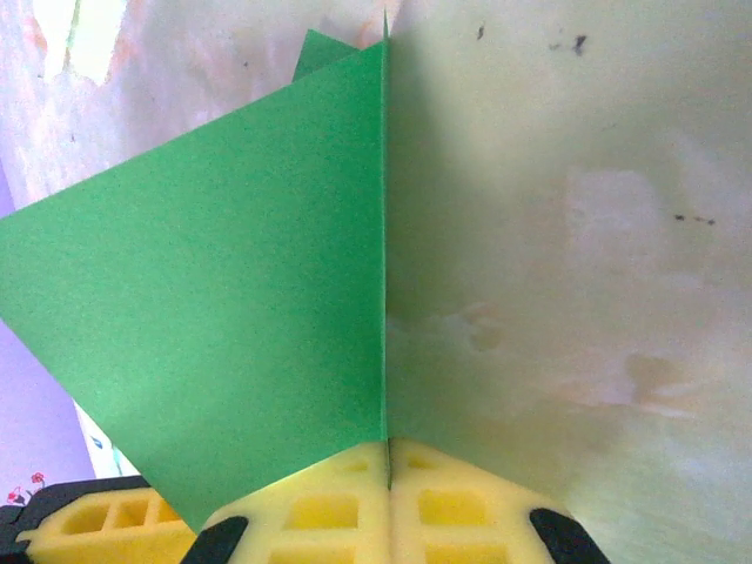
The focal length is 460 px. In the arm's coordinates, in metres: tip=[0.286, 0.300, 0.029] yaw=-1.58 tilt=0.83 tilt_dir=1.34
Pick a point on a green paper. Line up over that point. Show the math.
Green paper: at (196, 288)
Going straight down, the gripper lands at: (438, 430)
Gap right in the picture ≈ -0.029 m
Gap up in the picture ≈ 0.036 m
Picture right, in the arm's axes = (cos(yaw), sin(yaw)) = (cos(-1.58), sin(-1.58)) = (-0.009, -1.000)
Picture up, in the arm's axes = (-sin(yaw), cos(yaw)) = (1.000, -0.009)
Move = gap right × picture right + gap up × picture up = -0.029 × (-0.009, -1.000) + 0.036 × (1.000, -0.009) = (0.036, 0.029) m
Goal = tip + move = (0.286, 0.300) + (0.036, 0.029) = (0.322, 0.329) m
Distance to move = √(0.036² + 0.029²) = 0.046 m
Lined up before the move (within 0.02 m)? 0.046 ≥ 0.02, so no
